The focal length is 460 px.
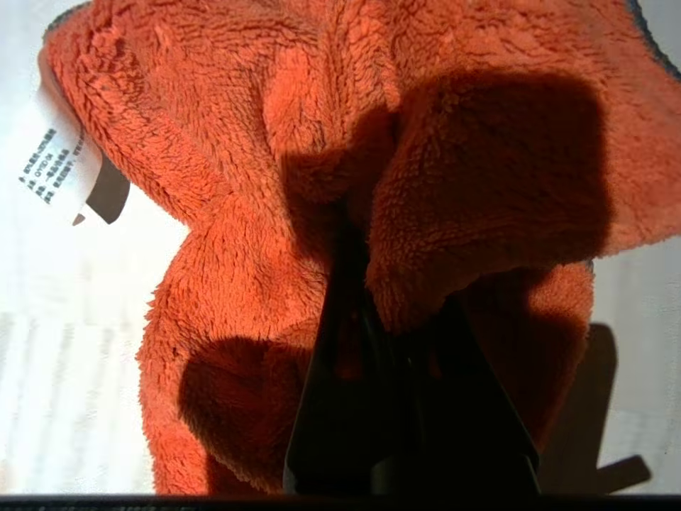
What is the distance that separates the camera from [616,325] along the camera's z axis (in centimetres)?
15.4

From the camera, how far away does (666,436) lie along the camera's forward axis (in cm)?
15.8

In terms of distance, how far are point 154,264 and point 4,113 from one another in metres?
0.066

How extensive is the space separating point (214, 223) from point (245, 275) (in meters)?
0.018

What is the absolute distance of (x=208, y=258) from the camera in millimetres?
135

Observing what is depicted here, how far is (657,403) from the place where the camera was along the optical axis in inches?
6.17

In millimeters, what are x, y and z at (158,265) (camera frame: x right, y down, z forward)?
(-59, 3, 149)

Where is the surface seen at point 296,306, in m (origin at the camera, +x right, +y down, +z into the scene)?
(-0.013, 0.015, 0.133)

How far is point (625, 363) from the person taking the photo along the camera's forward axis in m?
0.156

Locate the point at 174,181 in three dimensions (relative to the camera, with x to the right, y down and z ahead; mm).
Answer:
(-47, -21, 130)

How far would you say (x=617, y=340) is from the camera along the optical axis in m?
0.155

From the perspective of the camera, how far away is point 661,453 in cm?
15.9

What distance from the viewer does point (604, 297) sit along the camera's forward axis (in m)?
0.152

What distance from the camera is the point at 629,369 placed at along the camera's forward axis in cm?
15.6
